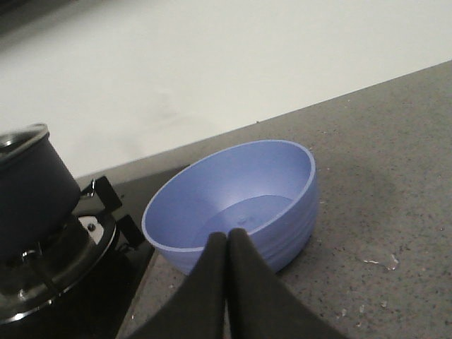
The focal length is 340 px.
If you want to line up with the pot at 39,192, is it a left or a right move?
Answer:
Left.
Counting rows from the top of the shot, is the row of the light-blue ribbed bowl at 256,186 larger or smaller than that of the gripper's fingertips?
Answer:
Smaller.
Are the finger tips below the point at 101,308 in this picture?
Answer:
No.
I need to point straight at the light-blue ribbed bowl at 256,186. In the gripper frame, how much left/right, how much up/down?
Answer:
Right by 3.1 centimeters; down by 7.4 centimeters.
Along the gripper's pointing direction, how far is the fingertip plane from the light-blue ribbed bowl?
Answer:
21.8 centimeters.
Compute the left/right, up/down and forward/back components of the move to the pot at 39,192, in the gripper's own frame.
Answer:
Left by 18.0 centimeters; down by 7.4 centimeters; forward by 20.9 centimeters.
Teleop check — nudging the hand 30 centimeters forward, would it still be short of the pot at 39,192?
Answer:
No.
